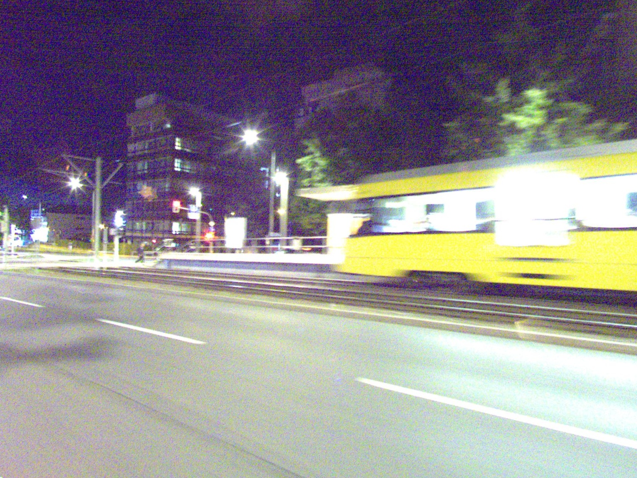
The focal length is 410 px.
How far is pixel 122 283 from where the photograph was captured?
15355 mm

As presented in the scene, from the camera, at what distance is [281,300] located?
10674mm

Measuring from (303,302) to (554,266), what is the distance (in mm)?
6124

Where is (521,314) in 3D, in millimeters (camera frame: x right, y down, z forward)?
(4370, 1576, 9262)

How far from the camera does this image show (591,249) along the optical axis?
9889mm

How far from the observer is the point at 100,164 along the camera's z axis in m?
26.1

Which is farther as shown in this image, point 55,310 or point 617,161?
point 617,161

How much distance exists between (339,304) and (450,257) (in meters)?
3.66

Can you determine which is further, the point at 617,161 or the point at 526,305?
the point at 526,305

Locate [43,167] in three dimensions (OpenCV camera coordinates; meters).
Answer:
(-18.95, -4.80, 27.02)

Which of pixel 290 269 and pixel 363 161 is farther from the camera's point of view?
pixel 363 161

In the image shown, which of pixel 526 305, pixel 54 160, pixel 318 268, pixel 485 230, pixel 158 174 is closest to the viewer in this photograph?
pixel 526 305

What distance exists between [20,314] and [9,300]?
2.94 meters

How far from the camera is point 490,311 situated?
27.0ft

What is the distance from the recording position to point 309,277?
19605 millimetres

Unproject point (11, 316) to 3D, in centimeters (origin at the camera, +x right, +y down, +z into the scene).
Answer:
(-652, 160, 825)

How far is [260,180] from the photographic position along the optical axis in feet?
173

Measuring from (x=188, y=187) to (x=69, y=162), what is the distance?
53605mm

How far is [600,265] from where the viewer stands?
9767 mm

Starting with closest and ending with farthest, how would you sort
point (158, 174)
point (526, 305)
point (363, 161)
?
1. point (526, 305)
2. point (363, 161)
3. point (158, 174)

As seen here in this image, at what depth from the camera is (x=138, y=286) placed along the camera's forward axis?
558 inches

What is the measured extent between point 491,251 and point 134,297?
9.71 metres

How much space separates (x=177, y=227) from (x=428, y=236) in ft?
225
